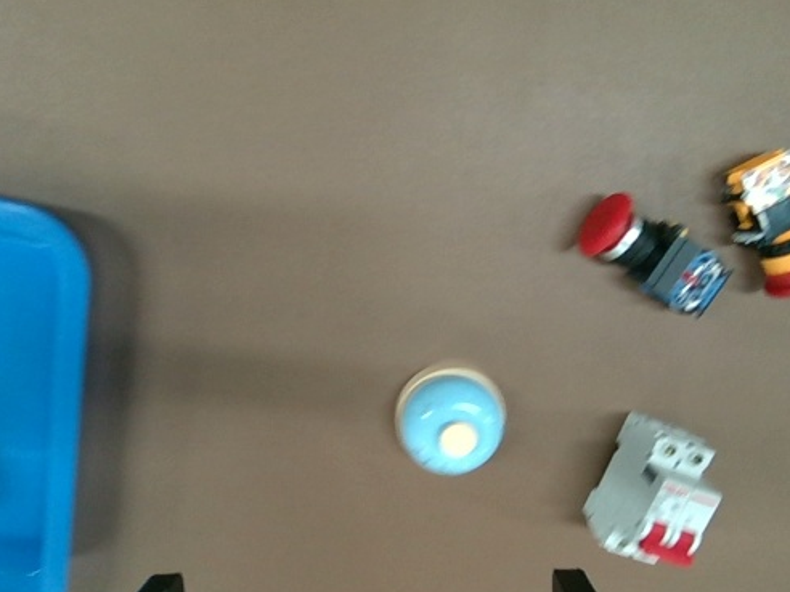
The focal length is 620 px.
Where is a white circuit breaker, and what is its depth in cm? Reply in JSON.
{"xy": [655, 488], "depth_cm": 33.6}
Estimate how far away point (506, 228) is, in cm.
35.2
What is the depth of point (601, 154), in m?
0.34
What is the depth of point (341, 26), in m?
0.32
